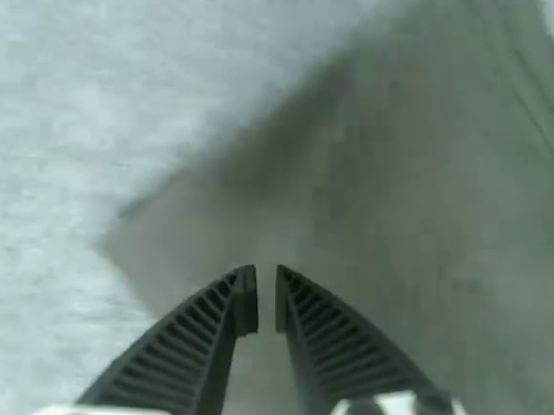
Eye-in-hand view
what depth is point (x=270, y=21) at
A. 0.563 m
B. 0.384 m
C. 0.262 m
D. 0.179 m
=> D.
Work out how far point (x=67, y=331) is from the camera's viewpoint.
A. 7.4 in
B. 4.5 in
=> A.
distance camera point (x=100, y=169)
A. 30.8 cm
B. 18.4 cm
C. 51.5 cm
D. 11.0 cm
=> B.
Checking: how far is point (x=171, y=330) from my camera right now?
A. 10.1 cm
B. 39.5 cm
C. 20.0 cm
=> A.
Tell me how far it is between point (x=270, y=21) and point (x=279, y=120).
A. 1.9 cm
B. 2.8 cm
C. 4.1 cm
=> C.
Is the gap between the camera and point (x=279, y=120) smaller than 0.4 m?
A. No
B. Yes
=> B.
